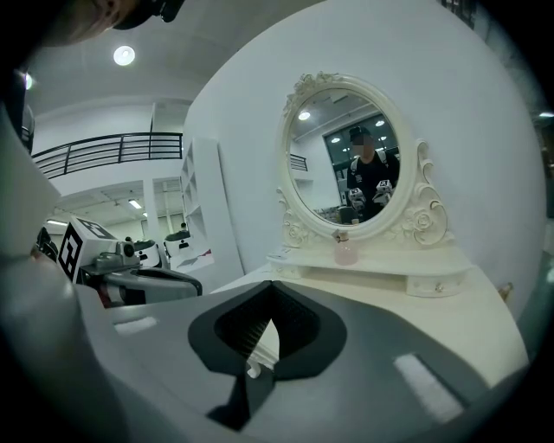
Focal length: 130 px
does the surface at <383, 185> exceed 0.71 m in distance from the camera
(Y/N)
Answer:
N
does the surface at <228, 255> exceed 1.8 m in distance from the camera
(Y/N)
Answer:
N
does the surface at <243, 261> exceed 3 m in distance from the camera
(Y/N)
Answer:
N
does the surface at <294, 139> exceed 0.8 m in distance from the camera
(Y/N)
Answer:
N
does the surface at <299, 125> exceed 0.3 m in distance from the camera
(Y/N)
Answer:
Y
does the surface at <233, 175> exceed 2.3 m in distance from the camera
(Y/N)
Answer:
N
